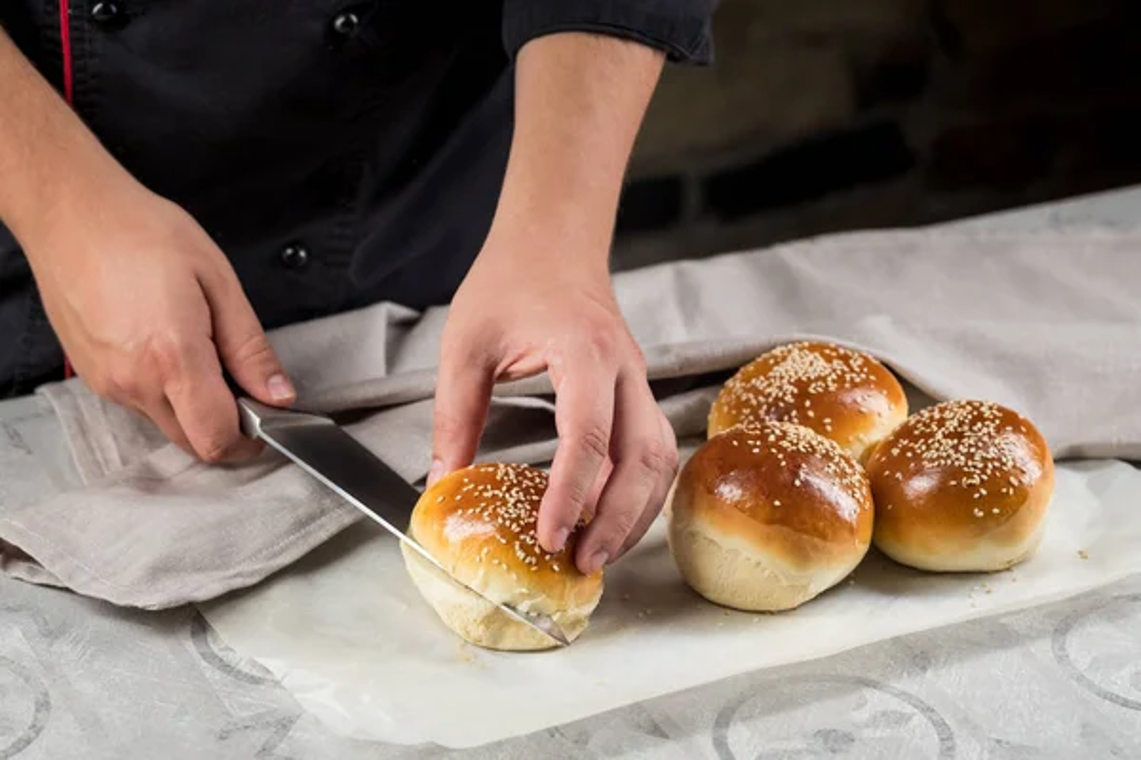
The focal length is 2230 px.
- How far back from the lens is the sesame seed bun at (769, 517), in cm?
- 95.7 centimeters
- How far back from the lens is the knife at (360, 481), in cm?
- 100.2 centimeters
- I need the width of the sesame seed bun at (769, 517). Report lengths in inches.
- 3.5 inches
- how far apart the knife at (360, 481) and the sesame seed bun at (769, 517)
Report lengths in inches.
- 7.3 inches
